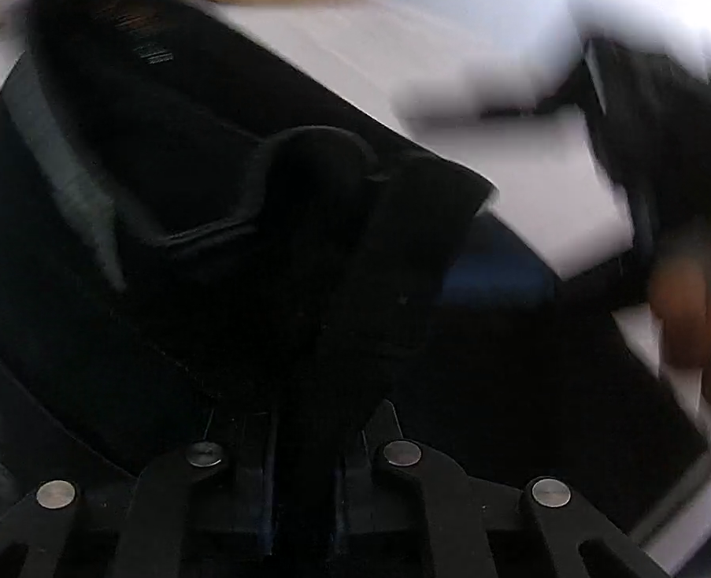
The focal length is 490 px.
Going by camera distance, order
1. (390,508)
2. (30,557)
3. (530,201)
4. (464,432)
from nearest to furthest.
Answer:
(30,557), (390,508), (464,432), (530,201)

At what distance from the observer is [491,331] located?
0.279 metres

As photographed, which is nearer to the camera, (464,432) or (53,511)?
(53,511)

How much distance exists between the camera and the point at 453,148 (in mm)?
459

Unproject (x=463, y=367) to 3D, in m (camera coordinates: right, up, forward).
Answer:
(0.059, -0.044, 0.262)

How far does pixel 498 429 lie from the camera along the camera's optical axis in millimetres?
237

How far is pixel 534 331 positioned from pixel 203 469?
24.3 cm

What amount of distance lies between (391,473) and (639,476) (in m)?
0.212

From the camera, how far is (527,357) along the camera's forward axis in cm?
26.9

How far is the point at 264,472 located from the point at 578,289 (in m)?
0.218

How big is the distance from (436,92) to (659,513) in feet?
1.705

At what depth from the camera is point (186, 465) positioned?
0.078 metres

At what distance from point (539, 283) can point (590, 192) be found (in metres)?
0.214

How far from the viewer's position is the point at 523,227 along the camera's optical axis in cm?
37.1

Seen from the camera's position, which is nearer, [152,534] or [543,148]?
[152,534]

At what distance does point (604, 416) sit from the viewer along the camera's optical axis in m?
0.243

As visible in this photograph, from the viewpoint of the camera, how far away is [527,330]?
281 mm

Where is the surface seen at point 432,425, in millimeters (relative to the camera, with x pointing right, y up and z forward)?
(39, -69, 237)

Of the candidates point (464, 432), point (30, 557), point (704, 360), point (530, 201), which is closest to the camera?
point (30, 557)

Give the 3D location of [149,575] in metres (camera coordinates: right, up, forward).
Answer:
(-0.025, -0.037, 0.050)

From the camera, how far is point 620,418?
0.796ft

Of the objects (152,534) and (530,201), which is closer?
(152,534)
